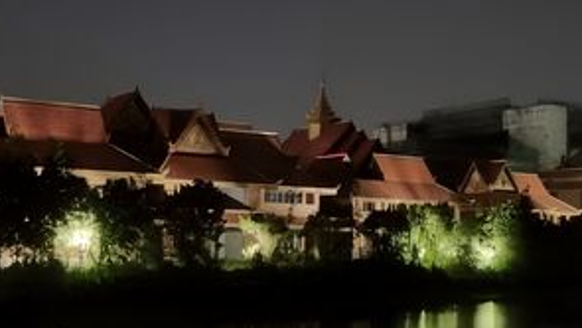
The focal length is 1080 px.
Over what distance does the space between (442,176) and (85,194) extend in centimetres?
3309

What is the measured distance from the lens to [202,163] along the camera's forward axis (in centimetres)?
4859

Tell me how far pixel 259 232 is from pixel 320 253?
149 inches

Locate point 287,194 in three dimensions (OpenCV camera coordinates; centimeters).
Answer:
(-19, 148, 5259)

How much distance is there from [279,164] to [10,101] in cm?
1425

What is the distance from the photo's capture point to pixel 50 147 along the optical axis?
4467 centimetres

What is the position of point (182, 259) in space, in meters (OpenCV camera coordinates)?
(-4.11, 3.63, 41.08)

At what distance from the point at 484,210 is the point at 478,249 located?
5496 millimetres

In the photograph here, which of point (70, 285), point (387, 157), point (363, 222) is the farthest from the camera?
point (387, 157)

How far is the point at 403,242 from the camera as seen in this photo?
5193 centimetres

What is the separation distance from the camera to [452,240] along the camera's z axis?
178 feet

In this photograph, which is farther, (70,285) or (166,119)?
(166,119)

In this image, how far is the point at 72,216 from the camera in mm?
38488

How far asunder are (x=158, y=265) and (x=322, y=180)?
15845 mm

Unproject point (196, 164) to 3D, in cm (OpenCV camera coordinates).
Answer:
(-422, 4, 4822)

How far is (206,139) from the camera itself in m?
49.4

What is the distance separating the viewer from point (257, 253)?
4577cm

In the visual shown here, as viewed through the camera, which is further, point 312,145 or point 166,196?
point 312,145

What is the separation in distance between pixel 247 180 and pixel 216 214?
7695mm

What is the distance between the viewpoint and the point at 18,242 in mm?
36653

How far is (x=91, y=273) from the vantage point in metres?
37.3

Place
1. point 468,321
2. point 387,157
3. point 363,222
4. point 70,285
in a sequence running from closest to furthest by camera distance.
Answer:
point 70,285, point 468,321, point 363,222, point 387,157

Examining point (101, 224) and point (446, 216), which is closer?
point (101, 224)
